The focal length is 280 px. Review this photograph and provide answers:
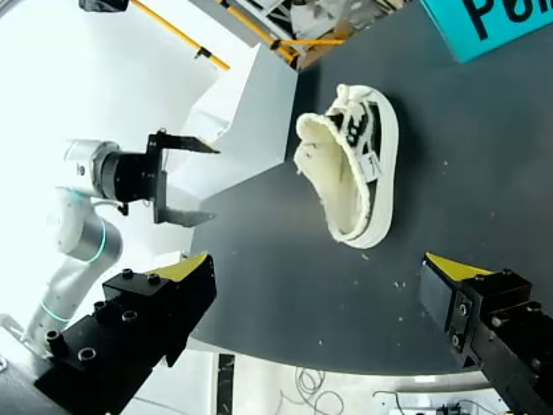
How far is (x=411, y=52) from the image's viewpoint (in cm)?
40.6

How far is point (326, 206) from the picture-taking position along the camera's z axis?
0.359 m

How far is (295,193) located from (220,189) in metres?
0.306

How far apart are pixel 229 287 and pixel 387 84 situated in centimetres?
50.6

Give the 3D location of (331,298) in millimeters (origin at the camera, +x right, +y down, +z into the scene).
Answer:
(72, 129, 374)

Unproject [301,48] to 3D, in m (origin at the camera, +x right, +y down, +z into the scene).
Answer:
(0.188, -1.415, 2.228)

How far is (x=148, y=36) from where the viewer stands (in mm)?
1592

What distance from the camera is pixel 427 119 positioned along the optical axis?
0.344 m

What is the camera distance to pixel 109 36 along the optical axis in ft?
4.636

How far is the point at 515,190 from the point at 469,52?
0.226m

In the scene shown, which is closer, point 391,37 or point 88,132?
point 391,37

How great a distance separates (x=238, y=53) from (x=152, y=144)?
2056mm

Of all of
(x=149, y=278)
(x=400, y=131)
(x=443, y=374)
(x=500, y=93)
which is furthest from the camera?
(x=400, y=131)

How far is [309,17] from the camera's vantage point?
215.1 centimetres

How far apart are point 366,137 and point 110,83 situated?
1730 millimetres

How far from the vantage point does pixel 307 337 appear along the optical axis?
0.380 metres

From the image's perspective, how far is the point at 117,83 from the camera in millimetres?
1450

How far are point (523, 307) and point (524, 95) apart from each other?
0.338 m

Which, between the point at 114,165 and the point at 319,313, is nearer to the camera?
the point at 114,165

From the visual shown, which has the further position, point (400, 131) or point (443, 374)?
point (400, 131)

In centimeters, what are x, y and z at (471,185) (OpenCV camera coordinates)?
(22.3, -1.8, 26.8)

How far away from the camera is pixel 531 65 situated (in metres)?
0.219

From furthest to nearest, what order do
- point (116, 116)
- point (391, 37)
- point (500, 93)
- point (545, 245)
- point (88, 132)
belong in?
1. point (116, 116)
2. point (88, 132)
3. point (391, 37)
4. point (500, 93)
5. point (545, 245)
